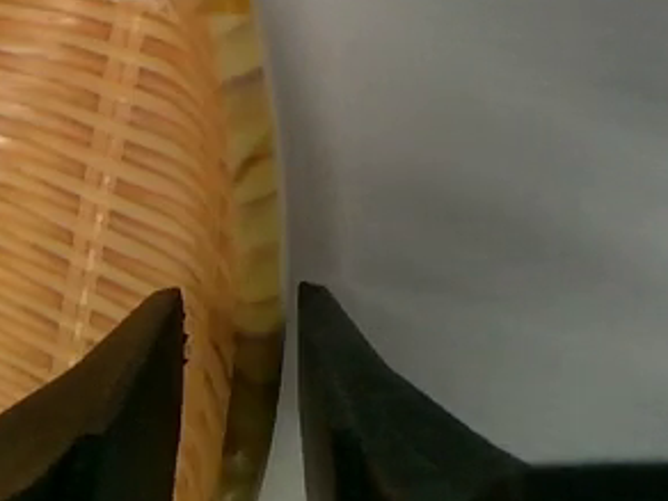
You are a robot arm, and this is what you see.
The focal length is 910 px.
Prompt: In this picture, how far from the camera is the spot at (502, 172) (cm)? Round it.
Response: Depth: 14 cm.

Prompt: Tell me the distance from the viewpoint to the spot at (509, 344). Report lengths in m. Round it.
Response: The spot at (509, 344) sits about 0.15 m away.

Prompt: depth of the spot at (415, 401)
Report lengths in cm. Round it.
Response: 10 cm.

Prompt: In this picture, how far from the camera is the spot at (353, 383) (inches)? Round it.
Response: Estimated at 4 in.

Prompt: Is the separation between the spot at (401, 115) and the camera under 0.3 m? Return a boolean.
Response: True

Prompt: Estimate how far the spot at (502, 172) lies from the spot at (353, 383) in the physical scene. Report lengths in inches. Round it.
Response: Looks like 2 in.

